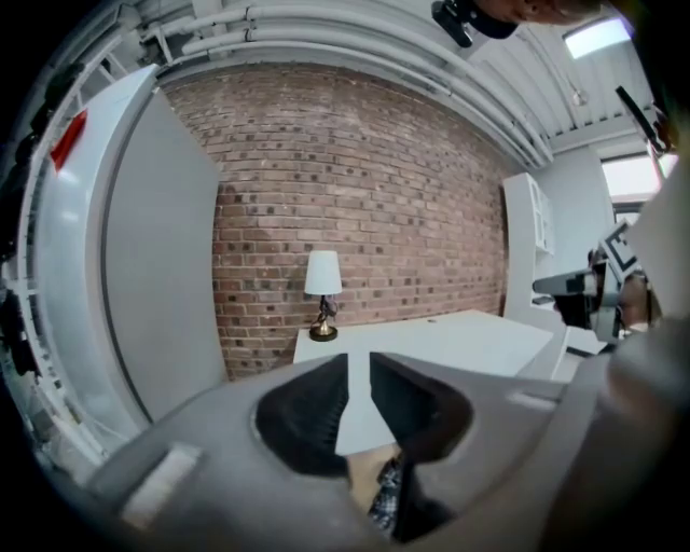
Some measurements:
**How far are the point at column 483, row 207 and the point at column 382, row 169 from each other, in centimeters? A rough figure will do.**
95

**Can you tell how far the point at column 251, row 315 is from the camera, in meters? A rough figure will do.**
0.70

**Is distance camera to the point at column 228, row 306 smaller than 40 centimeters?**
No.

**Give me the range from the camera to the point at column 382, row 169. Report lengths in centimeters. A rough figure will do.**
82

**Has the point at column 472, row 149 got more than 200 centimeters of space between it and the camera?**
No.

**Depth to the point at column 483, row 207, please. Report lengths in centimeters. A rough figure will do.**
107

